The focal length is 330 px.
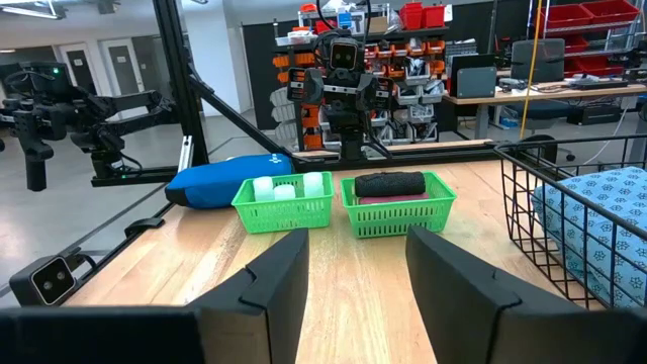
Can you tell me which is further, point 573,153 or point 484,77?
point 573,153

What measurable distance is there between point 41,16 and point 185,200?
190.42 inches

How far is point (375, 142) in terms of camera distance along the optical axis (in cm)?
76.0

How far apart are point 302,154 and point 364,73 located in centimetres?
33.0

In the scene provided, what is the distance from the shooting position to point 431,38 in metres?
2.092

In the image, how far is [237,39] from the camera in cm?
437.8

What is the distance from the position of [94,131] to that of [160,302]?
55.3 centimetres

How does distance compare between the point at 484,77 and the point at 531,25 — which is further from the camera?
the point at 531,25

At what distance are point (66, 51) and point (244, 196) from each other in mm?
4819

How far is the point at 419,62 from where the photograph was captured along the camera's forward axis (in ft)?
6.946

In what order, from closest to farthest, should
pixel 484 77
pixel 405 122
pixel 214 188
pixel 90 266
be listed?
1. pixel 90 266
2. pixel 214 188
3. pixel 484 77
4. pixel 405 122

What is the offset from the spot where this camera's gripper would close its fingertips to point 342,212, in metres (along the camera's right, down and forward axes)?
(0.017, 0.030, 0.434)

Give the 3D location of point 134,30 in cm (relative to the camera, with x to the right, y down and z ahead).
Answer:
(-239.3, -191.9, 404.7)

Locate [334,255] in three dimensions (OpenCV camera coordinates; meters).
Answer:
(0.011, 0.094, 0.429)

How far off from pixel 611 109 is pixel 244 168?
14.905ft

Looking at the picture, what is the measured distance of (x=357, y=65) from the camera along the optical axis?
0.579 meters

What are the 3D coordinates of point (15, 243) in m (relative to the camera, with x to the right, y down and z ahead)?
(-2.207, 0.423, 2.296)

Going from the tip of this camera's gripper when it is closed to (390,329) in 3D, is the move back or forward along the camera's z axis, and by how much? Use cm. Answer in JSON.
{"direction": "forward", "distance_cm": 19.4}

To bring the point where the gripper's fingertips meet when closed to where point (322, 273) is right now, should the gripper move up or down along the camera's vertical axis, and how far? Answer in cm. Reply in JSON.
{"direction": "down", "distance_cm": 9.0}

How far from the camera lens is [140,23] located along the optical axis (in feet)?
13.236

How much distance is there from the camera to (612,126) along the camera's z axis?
11.334 feet

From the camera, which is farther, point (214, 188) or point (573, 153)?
point (573, 153)

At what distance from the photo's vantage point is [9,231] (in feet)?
8.160

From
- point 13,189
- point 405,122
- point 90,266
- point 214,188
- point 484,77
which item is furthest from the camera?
point 13,189

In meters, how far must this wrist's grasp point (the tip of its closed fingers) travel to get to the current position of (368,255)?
0.324

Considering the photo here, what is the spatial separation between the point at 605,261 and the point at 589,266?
1.8 cm

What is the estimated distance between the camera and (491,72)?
205.1 centimetres
